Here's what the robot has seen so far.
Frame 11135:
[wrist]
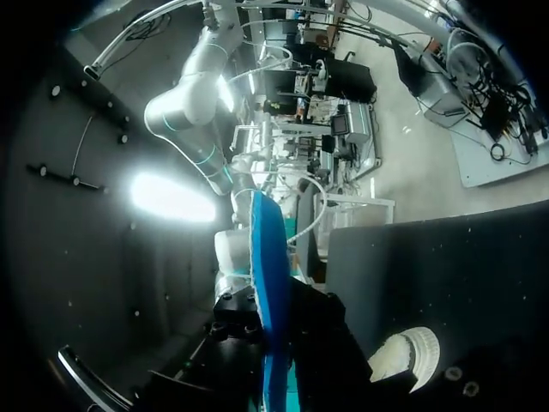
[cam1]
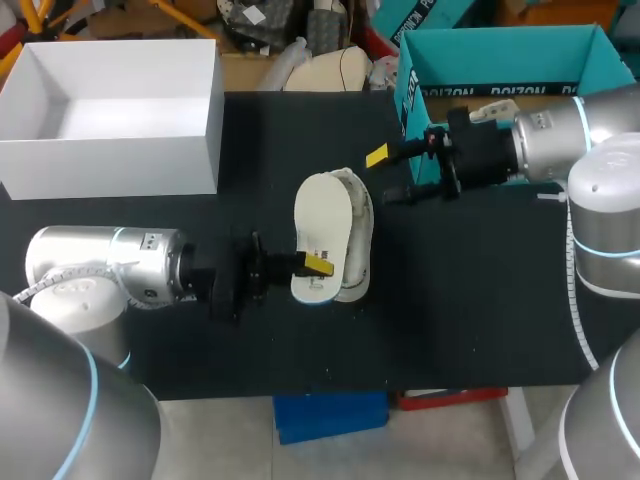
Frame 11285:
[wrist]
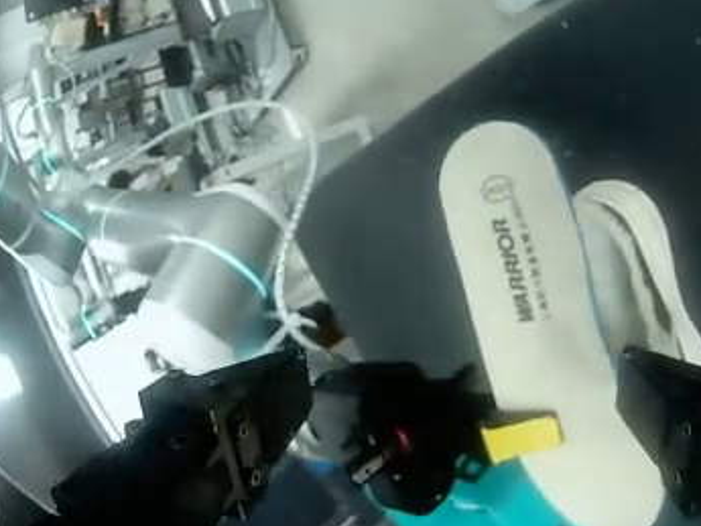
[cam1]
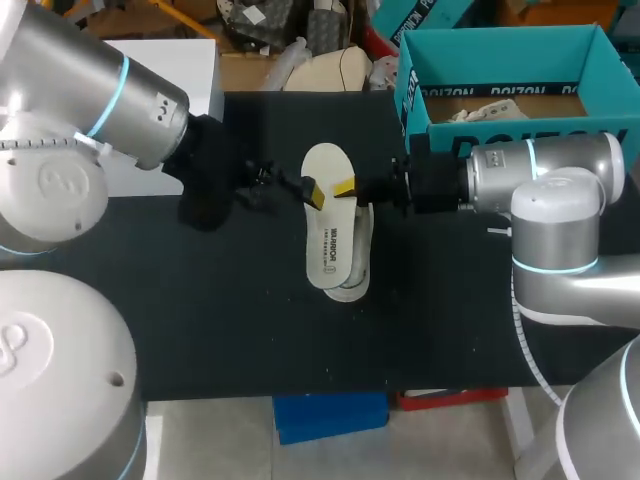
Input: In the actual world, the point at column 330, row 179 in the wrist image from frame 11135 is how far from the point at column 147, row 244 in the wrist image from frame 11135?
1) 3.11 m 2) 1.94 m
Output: 1
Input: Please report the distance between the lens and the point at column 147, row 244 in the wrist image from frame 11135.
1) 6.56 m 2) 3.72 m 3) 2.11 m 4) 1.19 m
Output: 3
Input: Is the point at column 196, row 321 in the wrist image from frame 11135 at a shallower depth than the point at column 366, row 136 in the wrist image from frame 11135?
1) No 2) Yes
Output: 1
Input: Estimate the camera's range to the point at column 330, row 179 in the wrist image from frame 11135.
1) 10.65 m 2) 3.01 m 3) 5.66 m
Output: 2
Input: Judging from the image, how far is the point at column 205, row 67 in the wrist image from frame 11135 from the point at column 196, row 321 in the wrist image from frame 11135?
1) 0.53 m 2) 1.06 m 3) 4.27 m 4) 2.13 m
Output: 3
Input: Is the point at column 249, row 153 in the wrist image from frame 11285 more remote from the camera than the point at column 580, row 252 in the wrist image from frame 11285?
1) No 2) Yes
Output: 2
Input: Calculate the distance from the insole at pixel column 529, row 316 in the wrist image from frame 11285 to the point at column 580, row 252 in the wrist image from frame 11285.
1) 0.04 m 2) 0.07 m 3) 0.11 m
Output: 1
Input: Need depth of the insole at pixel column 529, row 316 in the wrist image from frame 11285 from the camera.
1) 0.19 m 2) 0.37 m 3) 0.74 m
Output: 1
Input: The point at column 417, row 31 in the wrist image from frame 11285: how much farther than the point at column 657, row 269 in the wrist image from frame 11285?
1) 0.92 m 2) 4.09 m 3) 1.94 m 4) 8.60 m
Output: 1
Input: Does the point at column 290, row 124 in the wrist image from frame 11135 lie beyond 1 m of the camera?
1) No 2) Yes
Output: 2
